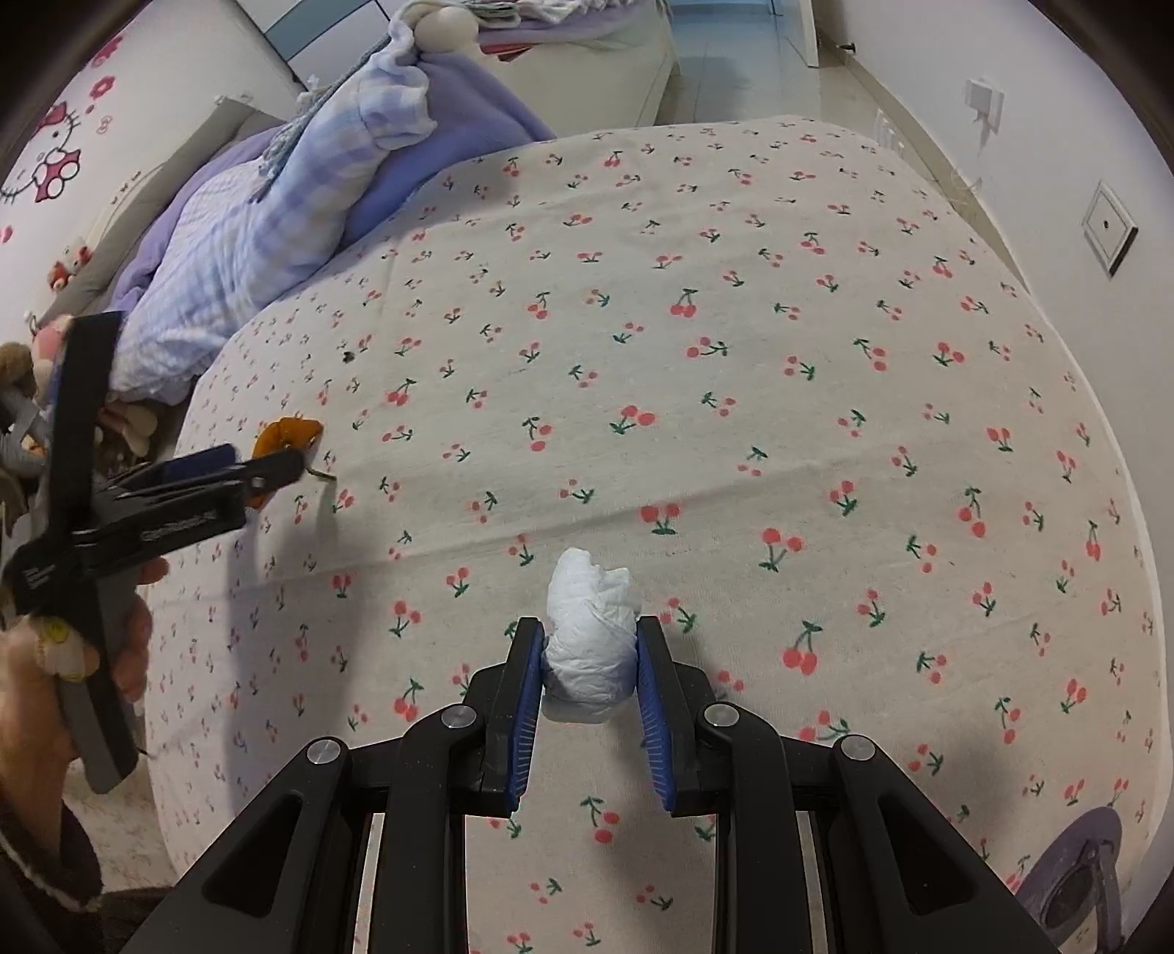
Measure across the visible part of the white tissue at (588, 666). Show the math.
Real size ≈ 4.3 cm
Endpoints: (586, 722), (594, 565)
Size in pixels = √((594 − 586)² + (722 − 565)²) = 157 px
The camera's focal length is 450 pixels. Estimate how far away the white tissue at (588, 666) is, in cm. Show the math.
Depth = focal length × real size ÷ size in pixels = 450 × 4.3 ÷ 157 = 12.3 cm
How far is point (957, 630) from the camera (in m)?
0.117
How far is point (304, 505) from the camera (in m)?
0.223
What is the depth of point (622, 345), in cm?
19.5
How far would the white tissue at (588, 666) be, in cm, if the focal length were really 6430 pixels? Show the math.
Depth = focal length × real size ÷ size in pixels = 6430 × 4.3 ÷ 157 = 176.1 cm
